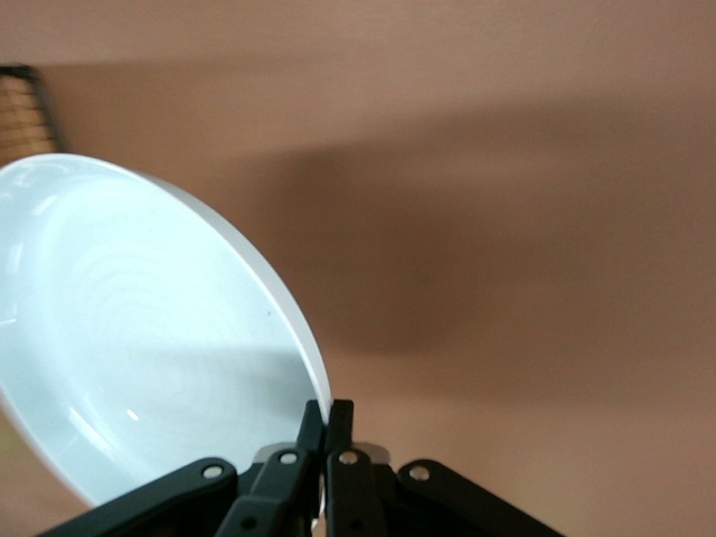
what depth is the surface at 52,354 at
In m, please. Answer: 0.211 m
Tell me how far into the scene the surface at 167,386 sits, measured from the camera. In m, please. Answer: 0.202 m
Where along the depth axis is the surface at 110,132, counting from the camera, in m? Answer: 0.382 m
